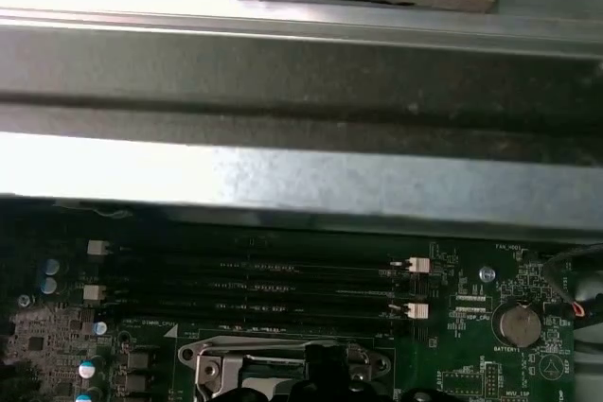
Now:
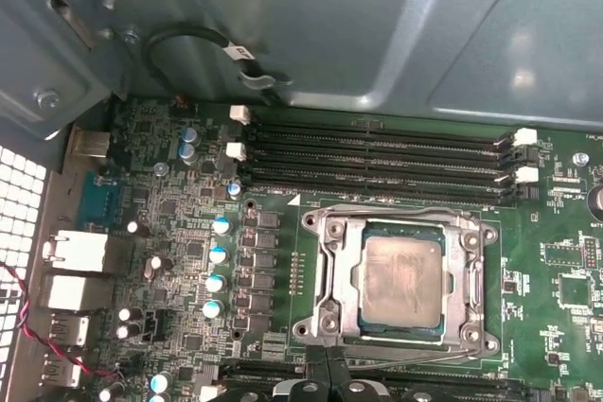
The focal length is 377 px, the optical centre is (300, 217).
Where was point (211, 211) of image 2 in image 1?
[82, 346]
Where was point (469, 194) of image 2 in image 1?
[360, 322]
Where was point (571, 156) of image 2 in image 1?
[477, 271]
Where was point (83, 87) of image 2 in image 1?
out of view
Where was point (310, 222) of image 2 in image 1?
[187, 357]
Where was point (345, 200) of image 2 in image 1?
[226, 330]
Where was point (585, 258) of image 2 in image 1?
[485, 386]
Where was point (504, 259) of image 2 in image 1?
[396, 391]
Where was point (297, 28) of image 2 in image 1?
hidden
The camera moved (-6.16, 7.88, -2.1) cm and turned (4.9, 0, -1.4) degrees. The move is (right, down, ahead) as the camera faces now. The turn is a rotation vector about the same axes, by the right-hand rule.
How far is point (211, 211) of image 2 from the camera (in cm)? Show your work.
Match in image 1: (82, 346)
Lens distortion: small
Corrected for the turn = (82, 346) rotated by (-4.9, 0, 1.4) degrees = (71, 378)
Parallax in y = 378 - 211 = 167 px
Pixels from centre = 378 - 217 = 161 px
Depth = (focal length * move down - pixels from centre * move ahead) / parallax = (377 * 7.88 - 161 * (-2.1)) / 167 = (2970.76 - (-338.1)) / 167 = 3308.86 / 167 = 19.8 cm
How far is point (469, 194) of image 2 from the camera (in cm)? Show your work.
Match in image 1: (360, 322)
Lens distortion: small
Corrected for the turn = (360, 322) rotated by (-4.9, 0, 1.4) degrees = (359, 359)
Parallax in y = 359 - 194 = 165 px
Pixels from centre = 359 - 217 = 142 px
Depth = (focal length * move down - pixels from centre * move ahead) / parallax = (377 * 7.88 - 142 * (-2.1)) / 165 = (2970.76 - (-298.2)) / 165 = 3268.96 / 165 = 19.8 cm
